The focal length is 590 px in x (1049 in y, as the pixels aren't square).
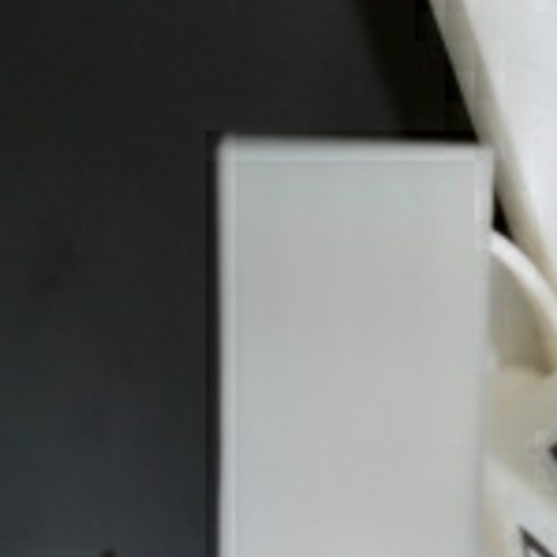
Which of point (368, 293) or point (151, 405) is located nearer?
point (368, 293)

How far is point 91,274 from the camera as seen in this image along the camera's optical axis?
0.18 metres

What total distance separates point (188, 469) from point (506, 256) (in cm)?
10.2

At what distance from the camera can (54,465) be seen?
0.19m

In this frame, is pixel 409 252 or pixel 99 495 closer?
pixel 409 252

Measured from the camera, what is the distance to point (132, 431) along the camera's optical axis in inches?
7.32

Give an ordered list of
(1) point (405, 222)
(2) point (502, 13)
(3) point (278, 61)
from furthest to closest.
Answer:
(3) point (278, 61) > (2) point (502, 13) > (1) point (405, 222)

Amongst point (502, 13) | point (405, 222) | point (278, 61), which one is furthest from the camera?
point (278, 61)

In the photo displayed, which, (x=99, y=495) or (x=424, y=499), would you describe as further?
(x=99, y=495)

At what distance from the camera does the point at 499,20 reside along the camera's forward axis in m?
0.14

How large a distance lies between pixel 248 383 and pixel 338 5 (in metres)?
0.11

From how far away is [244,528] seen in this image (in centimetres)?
7.9

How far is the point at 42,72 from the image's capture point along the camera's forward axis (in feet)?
0.57

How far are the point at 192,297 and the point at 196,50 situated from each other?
1.61 inches

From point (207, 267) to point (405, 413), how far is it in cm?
11.0

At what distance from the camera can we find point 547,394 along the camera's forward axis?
14.5 cm

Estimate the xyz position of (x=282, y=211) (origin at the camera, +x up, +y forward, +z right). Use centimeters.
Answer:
(0.5, 7.5, 0.0)

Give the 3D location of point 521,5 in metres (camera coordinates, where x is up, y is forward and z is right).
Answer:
(0.037, 0.139, 0.058)

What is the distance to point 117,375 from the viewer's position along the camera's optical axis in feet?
0.60

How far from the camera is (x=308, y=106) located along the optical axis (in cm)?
17.4

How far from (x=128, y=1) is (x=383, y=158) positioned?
11.8 cm

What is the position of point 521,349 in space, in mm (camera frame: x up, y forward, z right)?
(-12, 166, 70)

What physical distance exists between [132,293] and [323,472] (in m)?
0.12
